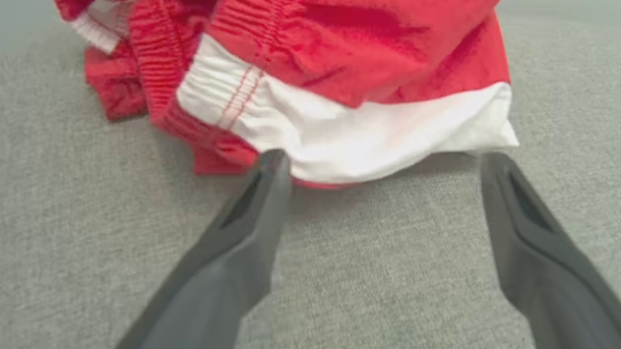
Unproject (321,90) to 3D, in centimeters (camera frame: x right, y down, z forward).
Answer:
(0.4, -2.6, 14.8)

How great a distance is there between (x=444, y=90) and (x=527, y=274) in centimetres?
10.6

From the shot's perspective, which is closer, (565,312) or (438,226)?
(565,312)

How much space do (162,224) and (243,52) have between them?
0.275 ft

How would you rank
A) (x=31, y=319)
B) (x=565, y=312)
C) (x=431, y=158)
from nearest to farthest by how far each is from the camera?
(x=565, y=312)
(x=31, y=319)
(x=431, y=158)

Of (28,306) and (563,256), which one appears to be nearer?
(563,256)

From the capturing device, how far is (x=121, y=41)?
21.7 cm

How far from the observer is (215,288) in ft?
0.26

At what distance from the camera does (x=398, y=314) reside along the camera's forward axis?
6.92 inches

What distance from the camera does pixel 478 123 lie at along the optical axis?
184 millimetres

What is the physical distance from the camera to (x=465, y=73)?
17.6 cm

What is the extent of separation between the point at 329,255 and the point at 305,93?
7.0 cm

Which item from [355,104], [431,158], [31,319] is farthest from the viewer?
[431,158]

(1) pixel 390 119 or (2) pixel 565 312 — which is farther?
(1) pixel 390 119

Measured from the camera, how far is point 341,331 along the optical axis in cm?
17.1

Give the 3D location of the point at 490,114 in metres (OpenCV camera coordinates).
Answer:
(0.072, -0.024, 0.184)

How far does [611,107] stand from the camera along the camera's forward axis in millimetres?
283

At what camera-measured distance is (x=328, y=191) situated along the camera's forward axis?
207 millimetres

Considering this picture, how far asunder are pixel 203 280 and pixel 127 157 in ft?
0.47

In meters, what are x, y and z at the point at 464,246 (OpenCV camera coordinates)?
(0.063, 0.030, 0.196)

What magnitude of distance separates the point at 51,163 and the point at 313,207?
0.11 m

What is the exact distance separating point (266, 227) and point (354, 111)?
0.07m

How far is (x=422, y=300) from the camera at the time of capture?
0.589 feet
